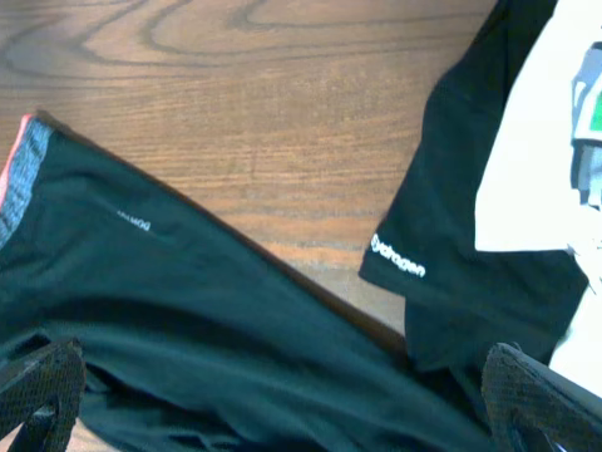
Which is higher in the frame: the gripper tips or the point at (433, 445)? the gripper tips
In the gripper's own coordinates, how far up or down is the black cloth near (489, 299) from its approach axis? 0.103 m down
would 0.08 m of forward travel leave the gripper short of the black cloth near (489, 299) yes
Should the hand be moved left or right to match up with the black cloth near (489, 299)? right
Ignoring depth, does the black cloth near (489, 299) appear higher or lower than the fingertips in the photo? higher
